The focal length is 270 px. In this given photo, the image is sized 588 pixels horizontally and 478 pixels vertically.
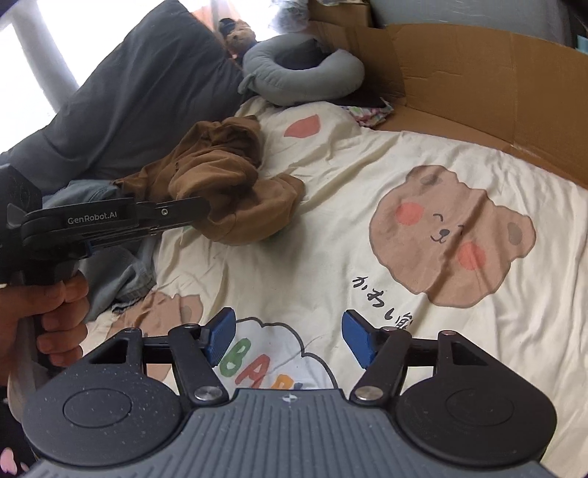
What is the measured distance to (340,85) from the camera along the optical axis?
51.4 centimetres

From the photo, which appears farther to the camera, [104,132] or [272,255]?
[104,132]

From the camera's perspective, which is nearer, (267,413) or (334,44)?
(267,413)

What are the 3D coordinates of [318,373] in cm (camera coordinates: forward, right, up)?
(24.1, 2.6, -11.7)

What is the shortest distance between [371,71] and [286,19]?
0.276m

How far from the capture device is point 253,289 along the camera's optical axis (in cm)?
34.4

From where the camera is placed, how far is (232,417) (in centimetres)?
4.8

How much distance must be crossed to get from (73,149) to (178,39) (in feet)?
1.244

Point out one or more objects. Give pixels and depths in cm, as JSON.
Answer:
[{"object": "grey U-shaped cushion", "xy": [304, 70], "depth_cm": 51.0}, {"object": "bare sheet", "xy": [330, 205], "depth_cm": 39.1}, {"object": "dark grey pillow", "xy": [139, 96], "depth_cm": 51.4}]

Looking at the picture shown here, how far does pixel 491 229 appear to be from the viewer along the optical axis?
0.260m

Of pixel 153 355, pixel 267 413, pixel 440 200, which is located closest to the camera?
pixel 267 413

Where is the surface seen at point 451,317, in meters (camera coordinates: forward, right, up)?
(0.224, 0.153, -0.065)

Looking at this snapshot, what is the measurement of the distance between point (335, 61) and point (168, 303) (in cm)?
60.1

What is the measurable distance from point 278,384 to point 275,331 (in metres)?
0.063

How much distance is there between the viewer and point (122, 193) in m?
0.436

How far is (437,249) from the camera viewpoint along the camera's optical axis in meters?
0.276

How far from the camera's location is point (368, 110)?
21.18 inches

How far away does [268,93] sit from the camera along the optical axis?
1.781 ft
